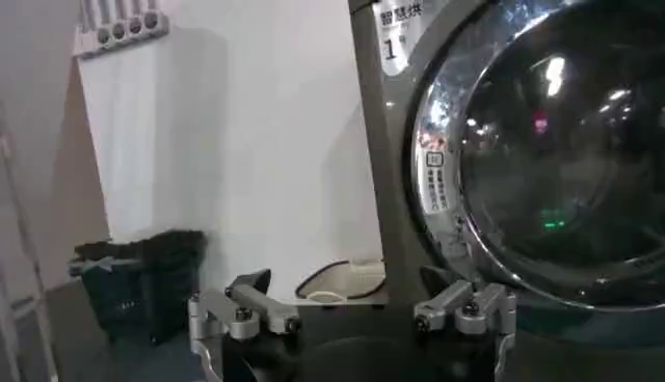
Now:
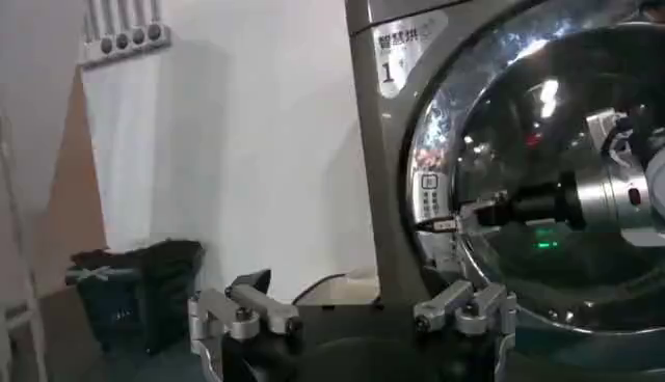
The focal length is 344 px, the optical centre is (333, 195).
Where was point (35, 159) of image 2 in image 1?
[35, 150]
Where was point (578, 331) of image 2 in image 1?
[590, 309]
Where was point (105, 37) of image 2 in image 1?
[101, 27]
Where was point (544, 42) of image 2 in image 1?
[553, 11]
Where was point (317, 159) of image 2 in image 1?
[318, 146]
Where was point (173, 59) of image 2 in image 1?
[170, 48]
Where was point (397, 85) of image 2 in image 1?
[400, 62]
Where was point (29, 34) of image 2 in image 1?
[23, 22]
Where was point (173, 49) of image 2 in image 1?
[170, 37]
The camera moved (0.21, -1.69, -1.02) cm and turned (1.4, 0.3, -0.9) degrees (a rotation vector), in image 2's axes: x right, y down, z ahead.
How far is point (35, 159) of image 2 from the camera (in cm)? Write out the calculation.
Match in image 1: (35, 150)
Lens distortion: small
With the camera's turn undone = (35, 150) rotated by (-1.4, -0.3, 0.9) degrees = (33, 154)
Parallax in y = 154 - 159 = -5 px, too small to triangulate
Depth by eye ≈ 121.3 cm
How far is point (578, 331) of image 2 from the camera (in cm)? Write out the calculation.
Match in image 1: (590, 309)
Lens distortion: small
With the camera's turn undone = (590, 309) rotated by (-1.4, -0.3, 0.9) degrees = (587, 322)
Parallax in x = 587 - 578 = 9 px, too small to triangulate
Depth by eye ≈ 51.4 cm
